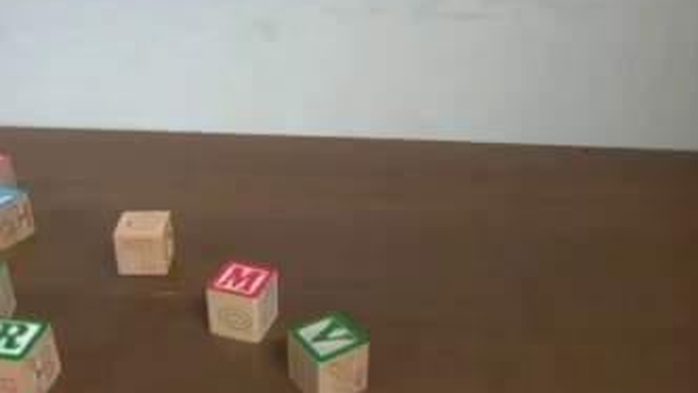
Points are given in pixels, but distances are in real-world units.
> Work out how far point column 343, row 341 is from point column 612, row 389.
14.2 centimetres.
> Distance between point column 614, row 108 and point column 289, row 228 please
32.7 centimetres.
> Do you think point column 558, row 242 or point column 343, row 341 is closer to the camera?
Point column 343, row 341.
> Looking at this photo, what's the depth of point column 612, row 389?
35.0 centimetres.
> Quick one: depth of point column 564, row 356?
37.2 centimetres.
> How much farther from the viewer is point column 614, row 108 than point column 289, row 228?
13.4 centimetres.
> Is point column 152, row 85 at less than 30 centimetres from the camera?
No.
